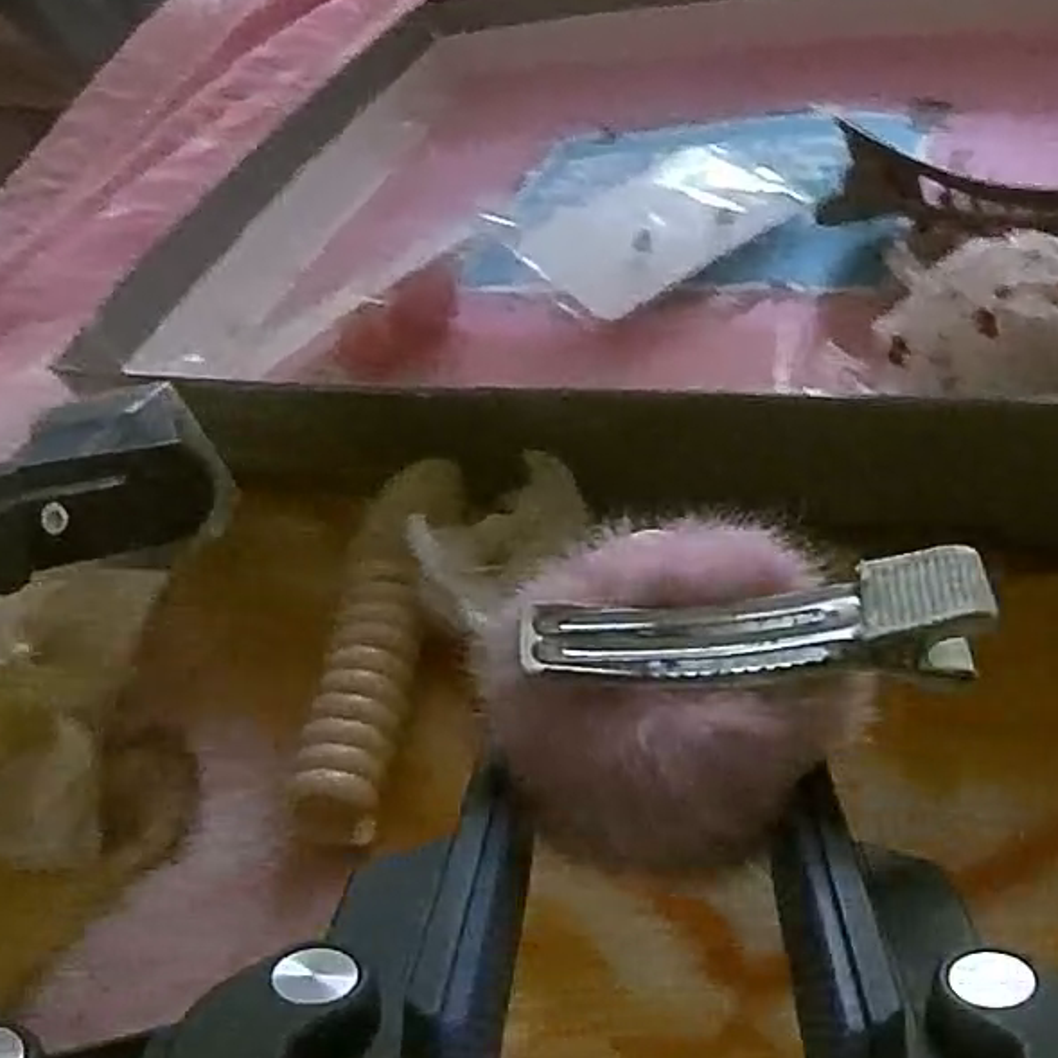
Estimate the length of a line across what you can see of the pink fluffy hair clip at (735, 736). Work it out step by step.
Actual size ≈ 3.7 cm
Edges: (735, 520), (735, 863)
Apparent size = 863 − 520 = 343 px
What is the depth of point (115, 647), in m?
0.229
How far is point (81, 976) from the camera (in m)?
0.170
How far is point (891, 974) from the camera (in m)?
0.079
